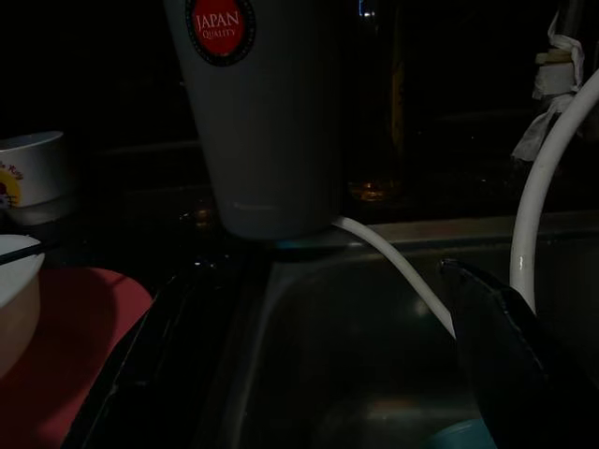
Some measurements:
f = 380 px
> Pixel column 72, row 183 from pixel column 240, row 175, distance in cm? No need to be exact. Reply in plain English.
A string stretched from pixel column 72, row 183 to pixel column 240, row 175 would measure 23 centimetres.
> Tell me if pixel column 72, row 183 is beyond 22 centimetres from the camera.
Yes
> Any idea how far pixel column 257, row 123 is from pixel column 308, row 67 in cm? No need to be exact. Reply in plain English.
distance from pixel column 257, row 123 to pixel column 308, row 67 is roughly 5 centimetres
> Is it more than 13 centimetres from the camera to pixel column 397, row 36?
Yes
> please estimate depth for pixel column 248, row 342
I need it in cm. No need to be exact. Reply in plain English.
The camera is separated from pixel column 248, row 342 by 24 centimetres.
> What distance separates pixel column 308, row 67 from the camera in cm? No need to be exact. Reply in plain English.
From where the picture was taken, pixel column 308, row 67 is about 26 centimetres away.
> Can you tell how far pixel column 257, row 123 is from the camera in cm? No need to be exact. Reply in plain English.
The depth of pixel column 257, row 123 is 27 centimetres.
> Give me the range from the camera to pixel column 240, row 175. I need it in cm. No need to be exact. Reply in plain English.
From the lens, pixel column 240, row 175 is about 29 centimetres away.
